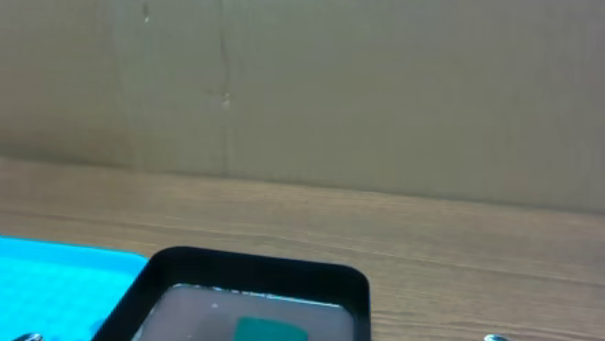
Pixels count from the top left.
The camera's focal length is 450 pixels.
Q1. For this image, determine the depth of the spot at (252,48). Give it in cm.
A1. 56.7 cm.

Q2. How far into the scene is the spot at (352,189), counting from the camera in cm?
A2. 63.7 cm.

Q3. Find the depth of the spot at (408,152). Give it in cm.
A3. 60.6 cm.

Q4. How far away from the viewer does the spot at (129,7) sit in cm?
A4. 56.3 cm.

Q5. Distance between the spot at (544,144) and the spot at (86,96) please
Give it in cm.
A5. 61.8 cm.

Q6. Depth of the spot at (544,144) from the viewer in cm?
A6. 58.2 cm.

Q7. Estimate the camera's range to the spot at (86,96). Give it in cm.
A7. 62.5 cm.

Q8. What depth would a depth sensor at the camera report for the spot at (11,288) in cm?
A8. 38.0 cm.

